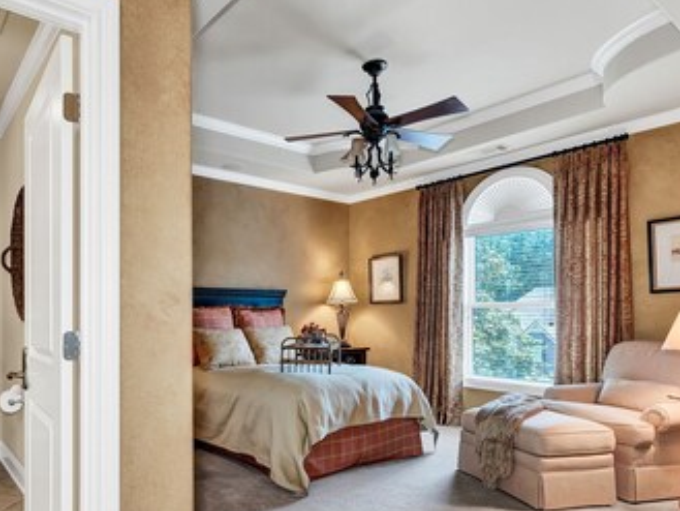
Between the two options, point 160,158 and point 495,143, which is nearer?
point 160,158

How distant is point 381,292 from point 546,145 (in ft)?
7.81

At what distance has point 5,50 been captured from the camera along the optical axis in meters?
2.94

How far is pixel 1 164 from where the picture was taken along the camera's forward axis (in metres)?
3.93

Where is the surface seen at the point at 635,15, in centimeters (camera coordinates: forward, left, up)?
(375, -173, 141)

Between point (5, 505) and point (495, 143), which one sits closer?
point (5, 505)

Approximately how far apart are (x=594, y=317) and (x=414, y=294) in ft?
6.53

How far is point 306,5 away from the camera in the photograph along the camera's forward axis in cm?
332

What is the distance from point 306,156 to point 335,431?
331 cm

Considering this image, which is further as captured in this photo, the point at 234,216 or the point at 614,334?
the point at 234,216

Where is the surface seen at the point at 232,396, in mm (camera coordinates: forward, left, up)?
(3955, 854, -1102)

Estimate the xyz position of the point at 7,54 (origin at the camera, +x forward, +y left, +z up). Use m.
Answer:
(2.99, 1.96, 1.17)

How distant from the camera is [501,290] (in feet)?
19.4

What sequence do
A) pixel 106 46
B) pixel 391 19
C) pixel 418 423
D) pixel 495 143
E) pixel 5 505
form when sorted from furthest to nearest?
pixel 495 143 → pixel 418 423 → pixel 391 19 → pixel 5 505 → pixel 106 46

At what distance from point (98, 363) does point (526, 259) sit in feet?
16.5

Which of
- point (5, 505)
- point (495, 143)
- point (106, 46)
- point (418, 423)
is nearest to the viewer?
point (106, 46)

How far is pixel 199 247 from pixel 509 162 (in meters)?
3.25

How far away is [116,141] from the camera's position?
4.91ft

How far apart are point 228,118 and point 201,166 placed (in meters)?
0.74

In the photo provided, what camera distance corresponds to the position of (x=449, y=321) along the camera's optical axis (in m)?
5.94

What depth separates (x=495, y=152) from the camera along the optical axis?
556 centimetres

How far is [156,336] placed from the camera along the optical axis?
1562 millimetres

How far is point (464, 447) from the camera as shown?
3935 millimetres
